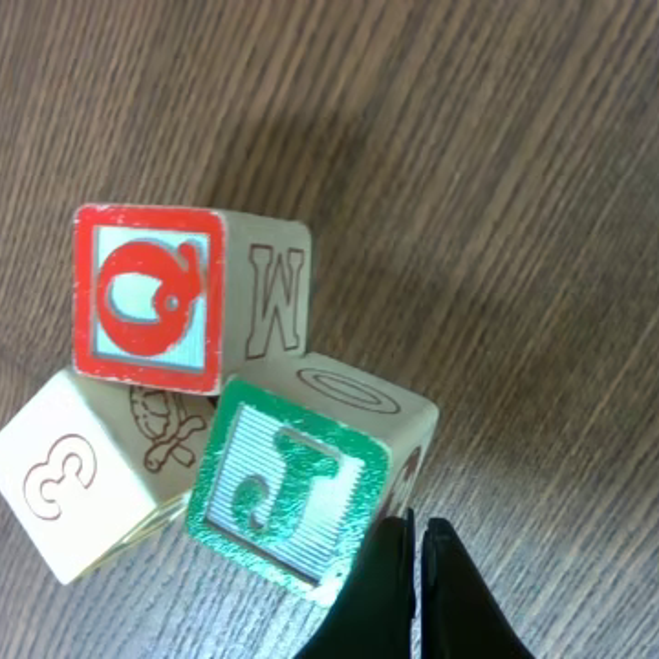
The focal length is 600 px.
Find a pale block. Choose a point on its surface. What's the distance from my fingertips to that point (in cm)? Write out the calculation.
Where the fingertips would meet: pixel (415, 546), depth ≈ 9.5 cm
Pale block: pixel (323, 431), depth ≈ 9.1 cm
Ahead = object depth - fingertip depth = 9.1 - 9.5 = -0.4 cm
Right of the fingertips ≈ -1.4 cm
Down from the fingertips ≈ -1.9 cm
Total distance = √(ahead² + right² + down²) = √((-0.4)² + (-1.4)² + (-1.9)²) = 2.4 cm
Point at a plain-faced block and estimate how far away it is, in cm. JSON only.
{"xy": [90, 458], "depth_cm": 10.4}
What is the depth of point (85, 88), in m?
0.133
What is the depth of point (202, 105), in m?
0.125
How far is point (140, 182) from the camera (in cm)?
13.1
